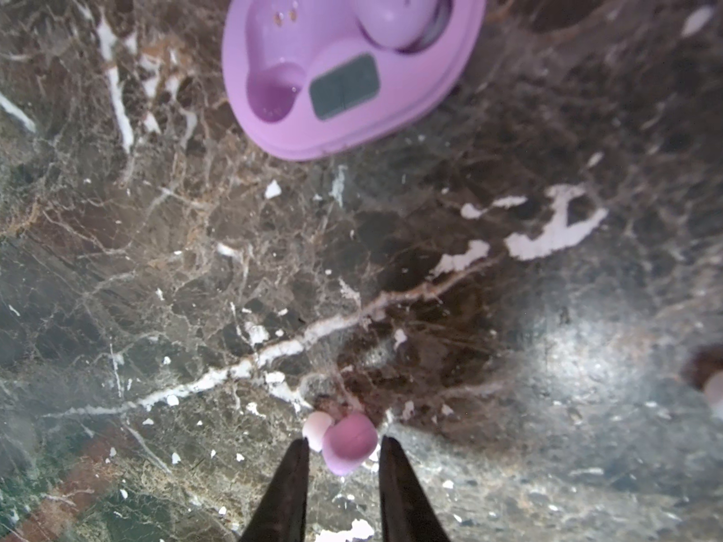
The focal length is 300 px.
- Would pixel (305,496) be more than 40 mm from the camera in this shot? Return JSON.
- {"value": true}
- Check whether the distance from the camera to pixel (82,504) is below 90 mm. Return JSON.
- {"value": false}
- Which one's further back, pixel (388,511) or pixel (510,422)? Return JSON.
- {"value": "pixel (510,422)"}
